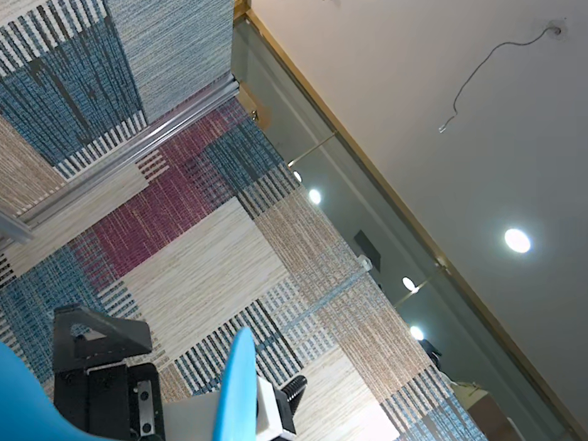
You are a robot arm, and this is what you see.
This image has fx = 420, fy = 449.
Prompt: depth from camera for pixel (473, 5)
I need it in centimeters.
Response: 184.4 centimeters.

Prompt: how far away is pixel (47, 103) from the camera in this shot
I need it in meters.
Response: 0.651 meters.

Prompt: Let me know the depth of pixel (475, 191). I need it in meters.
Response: 2.339 meters.

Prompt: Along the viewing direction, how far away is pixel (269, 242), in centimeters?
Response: 92.7 centimeters.

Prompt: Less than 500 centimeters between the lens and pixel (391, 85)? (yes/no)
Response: Yes.

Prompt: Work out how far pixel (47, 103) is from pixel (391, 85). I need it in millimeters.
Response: 2013 millimeters.

